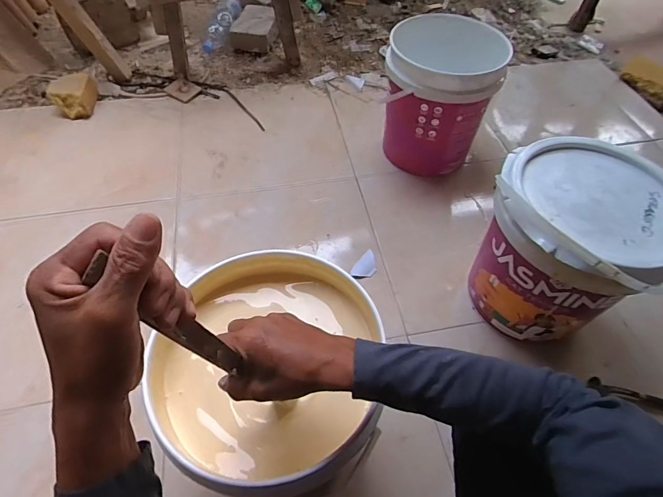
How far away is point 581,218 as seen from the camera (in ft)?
2.15

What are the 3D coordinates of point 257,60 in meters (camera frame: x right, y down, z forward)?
(-0.274, -0.700, 1.474)

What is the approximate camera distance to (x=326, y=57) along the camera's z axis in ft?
4.98

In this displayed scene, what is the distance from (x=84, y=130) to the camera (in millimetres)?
1226

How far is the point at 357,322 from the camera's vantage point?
568mm

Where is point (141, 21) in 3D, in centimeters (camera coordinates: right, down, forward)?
(-72.2, -86.7, 151.8)

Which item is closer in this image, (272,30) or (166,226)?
(166,226)

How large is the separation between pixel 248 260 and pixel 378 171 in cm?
64.2

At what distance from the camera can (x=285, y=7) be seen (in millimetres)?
1341

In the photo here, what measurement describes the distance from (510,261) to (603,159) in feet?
0.86

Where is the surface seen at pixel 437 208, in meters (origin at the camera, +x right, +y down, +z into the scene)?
(0.298, -0.114, 1.118)

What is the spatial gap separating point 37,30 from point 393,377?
6.278 feet

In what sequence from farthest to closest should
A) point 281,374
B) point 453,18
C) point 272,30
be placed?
1. point 272,30
2. point 453,18
3. point 281,374

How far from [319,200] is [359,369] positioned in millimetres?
763

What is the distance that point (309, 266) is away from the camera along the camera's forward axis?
586 millimetres

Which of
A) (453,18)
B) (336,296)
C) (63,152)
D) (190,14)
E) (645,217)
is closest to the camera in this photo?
(336,296)

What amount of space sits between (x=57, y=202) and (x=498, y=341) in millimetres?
1153

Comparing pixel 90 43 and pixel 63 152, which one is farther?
pixel 90 43

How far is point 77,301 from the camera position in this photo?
0.24 metres

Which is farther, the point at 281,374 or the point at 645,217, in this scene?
the point at 645,217

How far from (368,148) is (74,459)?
3.510 ft

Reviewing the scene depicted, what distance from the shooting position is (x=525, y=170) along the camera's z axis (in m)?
0.70

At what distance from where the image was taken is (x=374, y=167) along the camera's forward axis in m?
1.14
